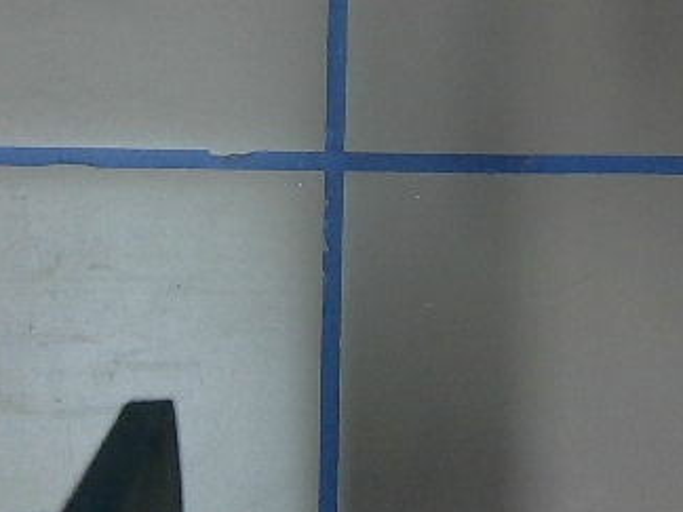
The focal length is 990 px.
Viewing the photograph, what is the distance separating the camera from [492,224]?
0.507 meters

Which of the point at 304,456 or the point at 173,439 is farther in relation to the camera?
the point at 304,456

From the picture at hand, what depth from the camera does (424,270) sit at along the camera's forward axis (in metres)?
0.509

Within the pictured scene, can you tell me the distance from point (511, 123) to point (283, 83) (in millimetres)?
118

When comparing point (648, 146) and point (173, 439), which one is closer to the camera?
point (173, 439)

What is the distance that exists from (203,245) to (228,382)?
0.071 m

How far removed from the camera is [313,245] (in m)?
0.506

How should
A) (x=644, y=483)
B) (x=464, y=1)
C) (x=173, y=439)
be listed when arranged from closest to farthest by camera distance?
(x=173, y=439), (x=464, y=1), (x=644, y=483)

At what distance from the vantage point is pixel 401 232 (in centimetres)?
50.6

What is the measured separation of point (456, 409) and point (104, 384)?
0.180 m

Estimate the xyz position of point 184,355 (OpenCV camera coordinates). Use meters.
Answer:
(-0.079, 0.050, 0.511)

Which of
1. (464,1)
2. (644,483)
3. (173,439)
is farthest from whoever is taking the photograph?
(644,483)

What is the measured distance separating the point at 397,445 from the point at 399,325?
0.206ft

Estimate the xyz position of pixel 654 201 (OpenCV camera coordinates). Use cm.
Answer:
(16.4, -2.8, 50.8)

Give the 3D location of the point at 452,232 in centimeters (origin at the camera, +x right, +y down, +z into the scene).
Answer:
(5.7, -1.2, 50.7)

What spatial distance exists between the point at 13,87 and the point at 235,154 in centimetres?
11.3

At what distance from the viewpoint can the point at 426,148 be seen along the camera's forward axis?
0.502m

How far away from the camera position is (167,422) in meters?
0.144

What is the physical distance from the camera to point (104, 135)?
1.632 feet

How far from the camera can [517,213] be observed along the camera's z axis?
50.7 cm

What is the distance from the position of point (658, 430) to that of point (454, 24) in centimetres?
24.0

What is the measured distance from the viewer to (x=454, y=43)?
0.495 metres
